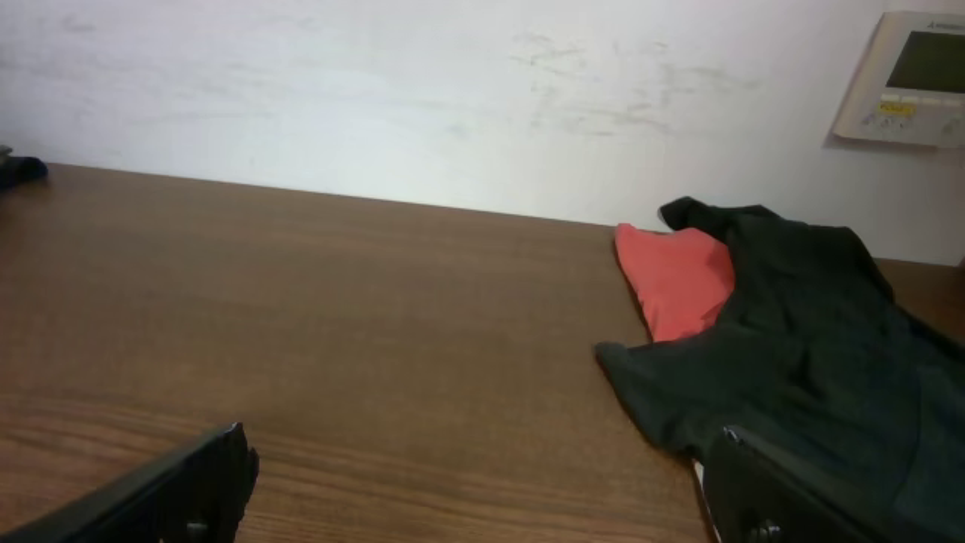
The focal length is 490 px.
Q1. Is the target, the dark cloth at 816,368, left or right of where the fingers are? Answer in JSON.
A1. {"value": "right"}

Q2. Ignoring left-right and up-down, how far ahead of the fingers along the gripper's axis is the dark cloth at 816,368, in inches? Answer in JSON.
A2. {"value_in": 9}

